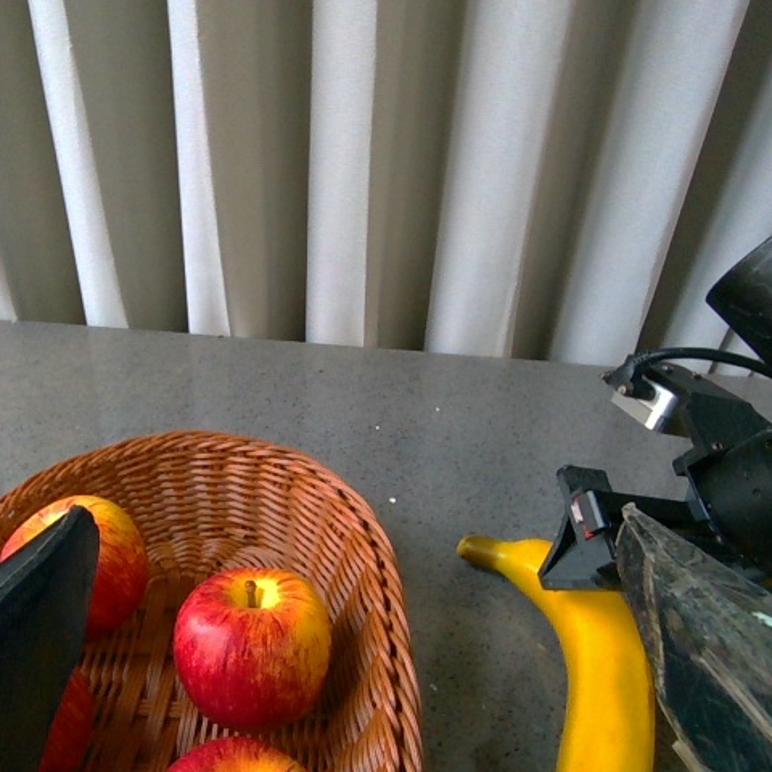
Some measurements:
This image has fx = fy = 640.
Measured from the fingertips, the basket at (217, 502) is 321 millimeters away.
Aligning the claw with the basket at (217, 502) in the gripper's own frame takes 56 millimeters to the left and 198 millimeters down.
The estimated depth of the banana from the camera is 298 millimeters.
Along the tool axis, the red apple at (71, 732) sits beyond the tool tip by 80 millimeters.
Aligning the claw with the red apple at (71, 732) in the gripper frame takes 100 millimeters to the left and 183 millimeters down.
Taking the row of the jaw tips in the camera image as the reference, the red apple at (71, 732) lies below it.
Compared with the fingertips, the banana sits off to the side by 140 millimeters to the right.
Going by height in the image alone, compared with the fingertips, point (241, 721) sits lower.
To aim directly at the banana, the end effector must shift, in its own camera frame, down.
